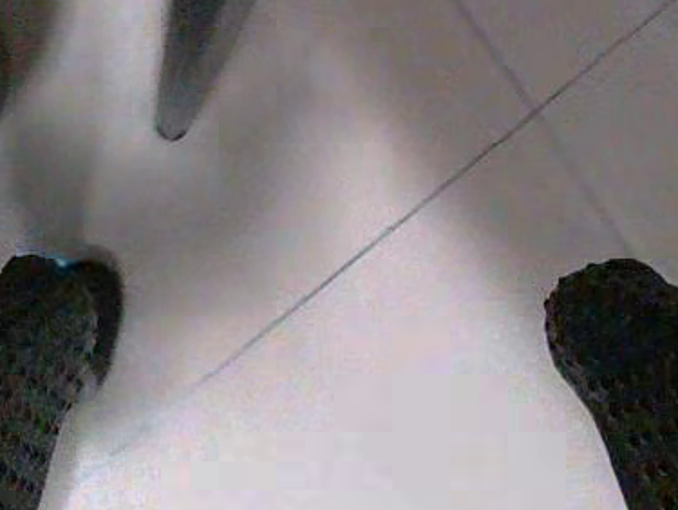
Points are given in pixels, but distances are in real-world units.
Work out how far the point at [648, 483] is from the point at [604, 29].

26.0 inches

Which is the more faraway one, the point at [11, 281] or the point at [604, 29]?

The point at [604, 29]

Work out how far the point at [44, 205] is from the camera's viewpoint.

22.0 inches

